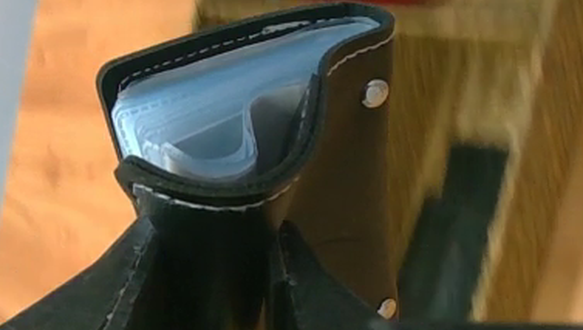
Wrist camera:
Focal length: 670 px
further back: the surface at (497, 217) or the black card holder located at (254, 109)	The surface at (497, 217).
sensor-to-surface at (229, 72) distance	13 centimetres.
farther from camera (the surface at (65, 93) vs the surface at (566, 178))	The surface at (65, 93).
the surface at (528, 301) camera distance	34 centimetres.
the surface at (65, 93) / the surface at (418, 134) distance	42 centimetres.
